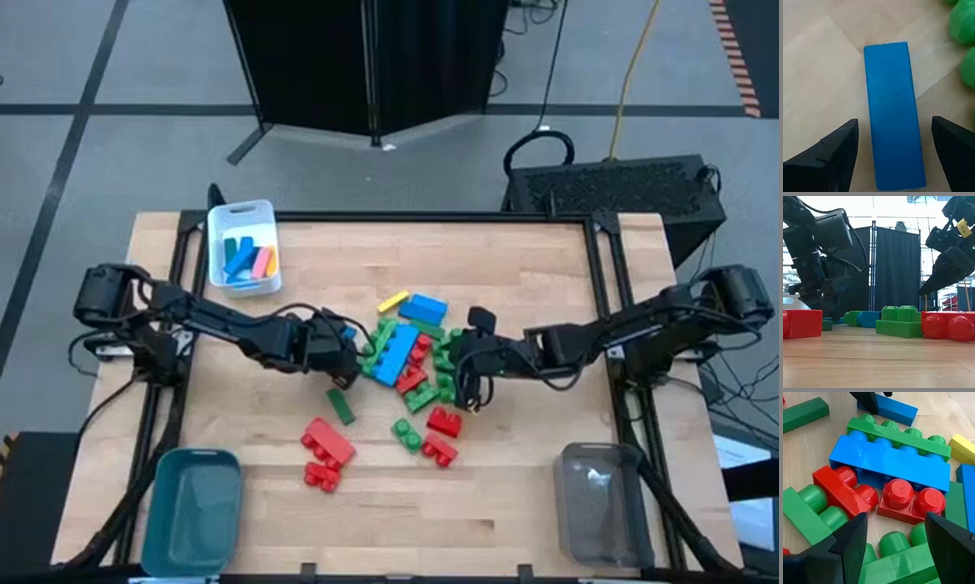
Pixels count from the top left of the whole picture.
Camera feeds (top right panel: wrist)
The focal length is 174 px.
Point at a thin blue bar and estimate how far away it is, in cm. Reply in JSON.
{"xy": [893, 107], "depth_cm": 10.6}
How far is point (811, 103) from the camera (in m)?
0.123
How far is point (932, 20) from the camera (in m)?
0.130
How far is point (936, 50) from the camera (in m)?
0.126
